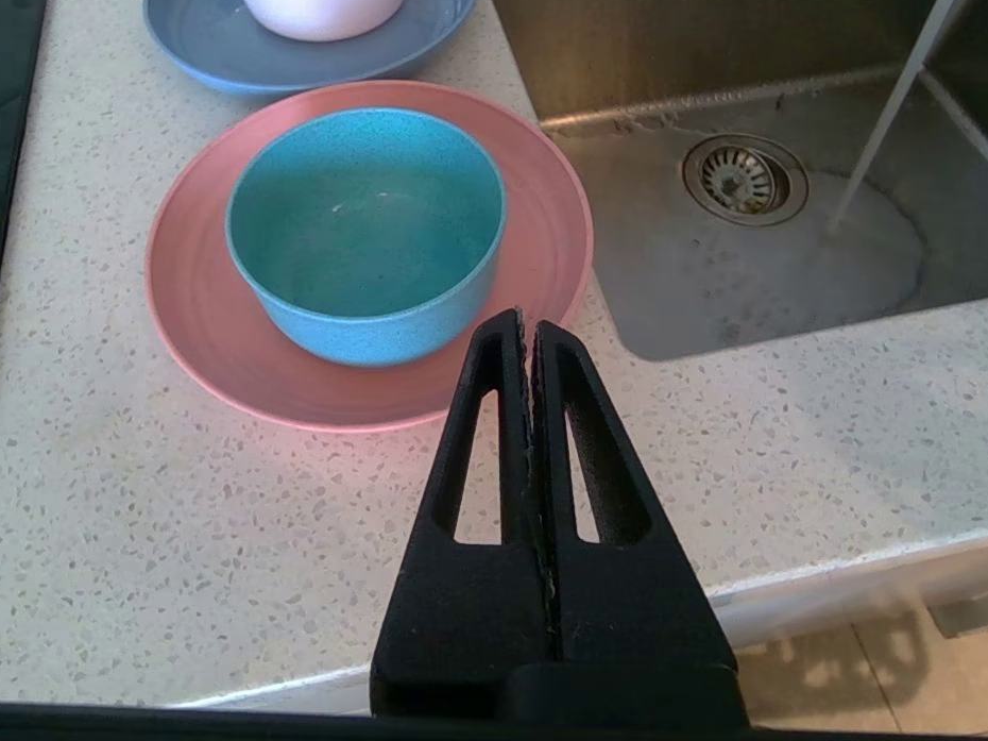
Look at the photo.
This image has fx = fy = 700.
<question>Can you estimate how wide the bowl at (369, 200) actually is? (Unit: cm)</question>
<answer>Looks like 10.2cm.</answer>
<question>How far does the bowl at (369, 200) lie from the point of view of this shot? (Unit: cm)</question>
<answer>Roughly 32.0cm.</answer>
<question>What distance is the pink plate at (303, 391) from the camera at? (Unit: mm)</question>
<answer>269mm or so.</answer>
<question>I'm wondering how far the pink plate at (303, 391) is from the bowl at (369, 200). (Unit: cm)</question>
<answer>Approximately 10.1cm.</answer>
